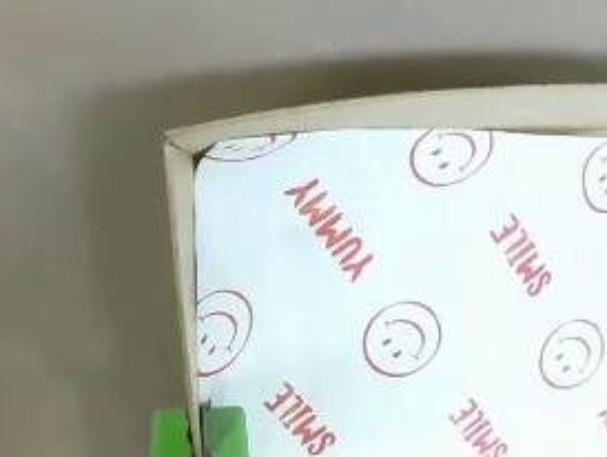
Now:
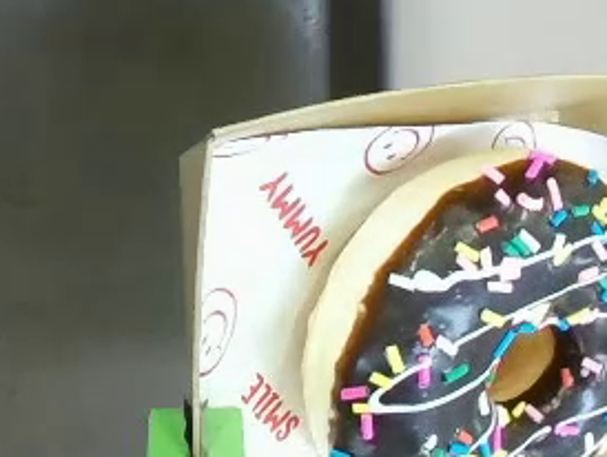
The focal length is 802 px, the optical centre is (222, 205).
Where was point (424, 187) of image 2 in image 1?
moved
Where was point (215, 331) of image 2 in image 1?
moved
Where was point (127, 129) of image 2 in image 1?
out of view
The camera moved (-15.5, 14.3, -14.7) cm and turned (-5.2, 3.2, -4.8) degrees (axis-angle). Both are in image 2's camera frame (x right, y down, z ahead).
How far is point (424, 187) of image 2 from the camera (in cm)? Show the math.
Same point in image 1: it moved, so can't triangulate
Depth ≈ 15.0 cm
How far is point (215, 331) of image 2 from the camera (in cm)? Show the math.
Same point in image 1: it moved, so can't triangulate
Depth ≈ 15.0 cm
